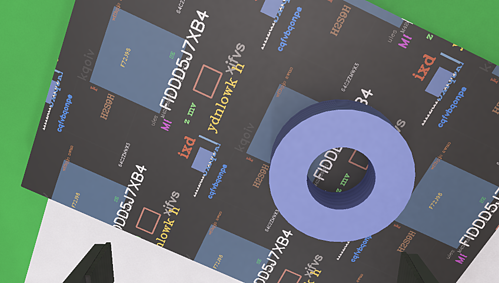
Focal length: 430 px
Could you tell me how far to the left or right the book seen at x=215, y=109 is from the fingers? -> left: 0.8 in
Could you tell me how far to the left or right the point at x=389, y=239 is from the fingers? -> right: 2.8 in
Could you tell me how far to the left or right the point at x=289, y=165 is from the fingers? -> right: 0.6 in
Could you tell me how far to the left or right the roll of tape seen at x=355, y=203 is from the fingers? -> right: 1.9 in
Could you tell me how far to the left or right the point at x=422, y=107 is from the fingers? -> right: 3.1 in
If the gripper moves 6 in in the direction it points, is it still short of the book seen at x=215, y=109, or not? Reply YES or NO. -> NO
